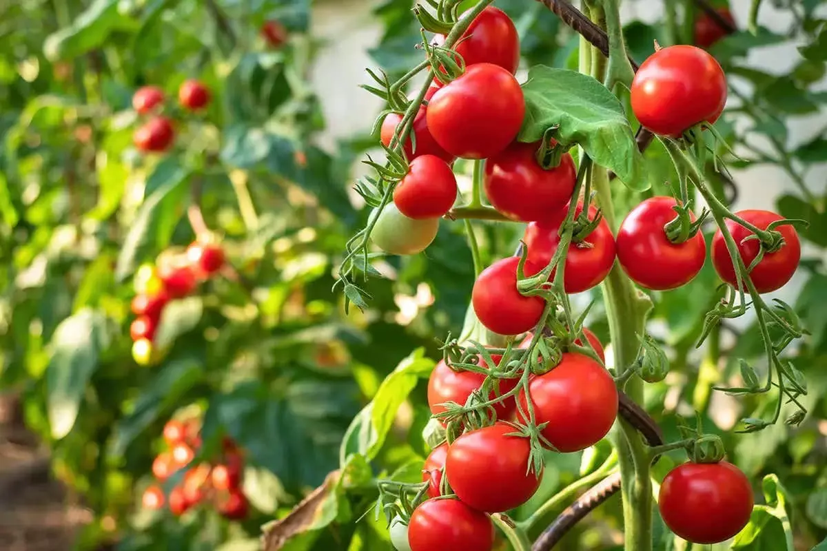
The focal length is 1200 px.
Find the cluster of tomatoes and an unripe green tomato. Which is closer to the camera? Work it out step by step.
Cluster of tomatoes: at (169, 290), depth ≈ 120.7 cm
Unripe green tomato: at (402, 231), depth ≈ 51.2 cm
Compare the depths: 51.2 < 120.7
Closer: unripe green tomato
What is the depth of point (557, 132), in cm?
47.5
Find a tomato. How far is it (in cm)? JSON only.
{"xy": [706, 501], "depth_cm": 50.4}
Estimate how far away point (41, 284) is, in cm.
152.3
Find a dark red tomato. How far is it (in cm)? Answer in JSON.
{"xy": [678, 90], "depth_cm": 45.9}
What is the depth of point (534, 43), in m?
1.011
